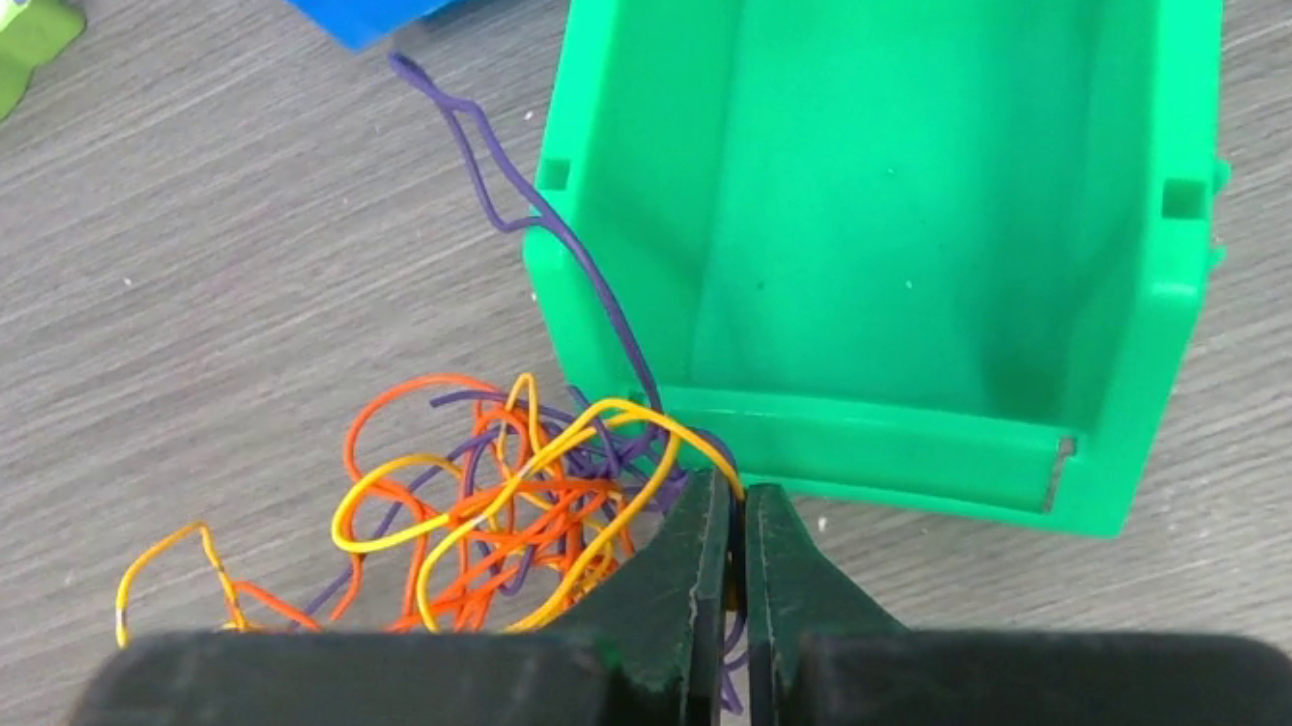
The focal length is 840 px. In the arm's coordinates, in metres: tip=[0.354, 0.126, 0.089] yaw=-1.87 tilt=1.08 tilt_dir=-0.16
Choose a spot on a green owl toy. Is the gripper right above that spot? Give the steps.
Green owl toy: at (6, 26)
Where the gripper would land: (815, 518)
Error right in the picture ≈ -0.276 m
Error up in the picture ≈ 0.170 m
Picture right, in the arm's axes = (cos(yaw), sin(yaw)) = (cos(-1.87), sin(-1.87)) = (-0.295, -0.956)
Picture up, in the arm's axes = (-sin(yaw), cos(yaw)) = (0.956, -0.295)
Move = error right · picture right + error up · picture up = -0.276 · (-0.295, -0.956) + 0.170 · (0.956, -0.295) = (0.244, 0.214) m
Target = tip + move = (0.354, 0.126) + (0.244, 0.214) = (0.598, 0.340) m
Length of the move = √(0.244² + 0.214²) = 0.325 m
Lined up (within 0.02 m)? 0.325 ≥ 0.02, so no
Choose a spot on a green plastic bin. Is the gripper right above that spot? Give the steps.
Green plastic bin: at (883, 176)
Where the gripper would land: (815, 518)
Error right in the picture ≈ 0.020 m
Error up in the picture ≈ 0.093 m
Picture right, in the arm's axes = (cos(yaw), sin(yaw)) = (cos(-1.87), sin(-1.87)) = (-0.295, -0.956)
Picture up, in the arm's axes = (-sin(yaw), cos(yaw)) = (0.956, -0.295)
Move = error right · picture right + error up · picture up = 0.020 · (-0.295, -0.956) + 0.093 · (0.956, -0.295) = (0.083, -0.047) m
Target = tip + move = (0.354, 0.126) + (0.083, -0.047) = (0.437, 0.079) m
Length of the move = √(0.083² + (-0.047)²) = 0.095 m
Lined up (within 0.02 m)? 0.095 ≥ 0.02, so no
